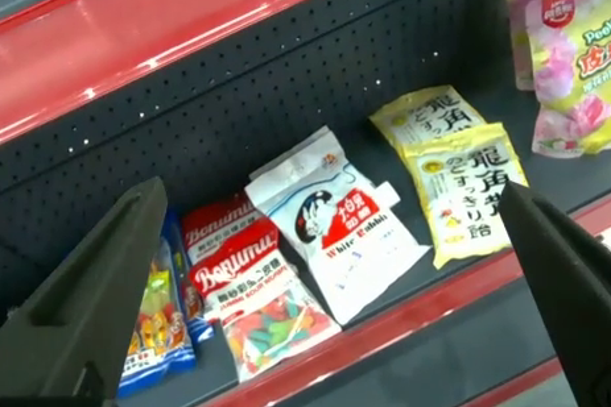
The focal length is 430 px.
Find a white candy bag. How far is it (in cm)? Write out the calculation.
Position in the image: (313, 194)
Endpoints: (280, 162), (385, 287)
Span in pixels = √((385 - 280)² + (287 - 162)²) = 163 px
Actual span ≈ 20.9 cm
Distance from the camera = focal length × actual span / span in pixels = 430 × 20.9 / 163 = 55.1 cm
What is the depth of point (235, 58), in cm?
52.6
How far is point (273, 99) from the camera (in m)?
0.587
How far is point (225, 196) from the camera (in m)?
0.658
